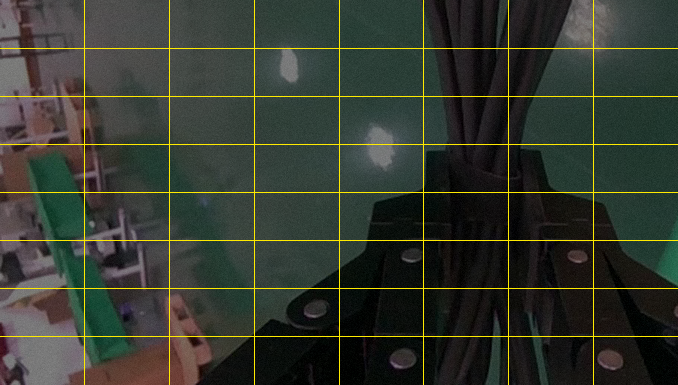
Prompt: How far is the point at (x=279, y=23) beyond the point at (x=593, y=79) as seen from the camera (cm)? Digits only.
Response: 46.0

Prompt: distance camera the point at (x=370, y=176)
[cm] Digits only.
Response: 79.5

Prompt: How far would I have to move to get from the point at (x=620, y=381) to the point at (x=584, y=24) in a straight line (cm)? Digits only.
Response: 41.1

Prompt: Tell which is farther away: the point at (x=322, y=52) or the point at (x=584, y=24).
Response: point at (x=322, y=52)

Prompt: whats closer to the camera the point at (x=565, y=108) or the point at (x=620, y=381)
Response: point at (x=620, y=381)

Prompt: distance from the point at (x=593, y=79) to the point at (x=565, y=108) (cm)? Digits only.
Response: 3.7

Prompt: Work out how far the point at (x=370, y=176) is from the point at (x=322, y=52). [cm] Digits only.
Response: 16.8

